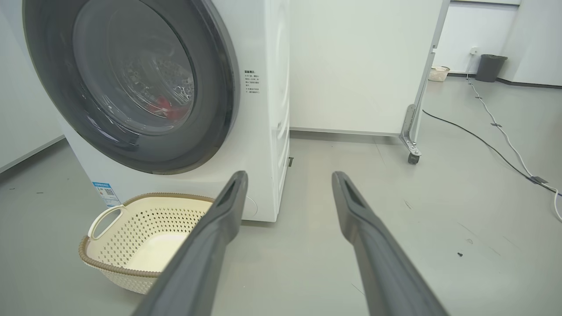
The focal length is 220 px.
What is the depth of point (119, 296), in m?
0.52
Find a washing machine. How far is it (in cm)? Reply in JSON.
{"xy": [163, 70], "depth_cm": 51.2}
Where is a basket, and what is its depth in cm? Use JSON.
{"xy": [135, 246], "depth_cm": 59.8}
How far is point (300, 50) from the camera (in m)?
0.94
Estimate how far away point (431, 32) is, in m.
0.83
